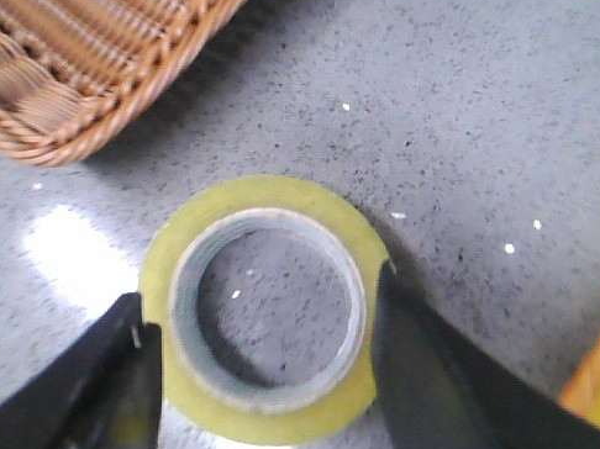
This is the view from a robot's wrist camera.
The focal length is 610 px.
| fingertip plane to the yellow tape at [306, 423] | 9.1cm. |
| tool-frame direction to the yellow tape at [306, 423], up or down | Down. |
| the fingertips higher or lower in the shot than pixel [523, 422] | Higher. |
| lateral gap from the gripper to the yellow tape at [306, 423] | Right: 1.8cm. |
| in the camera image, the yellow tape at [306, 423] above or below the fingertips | Below. |
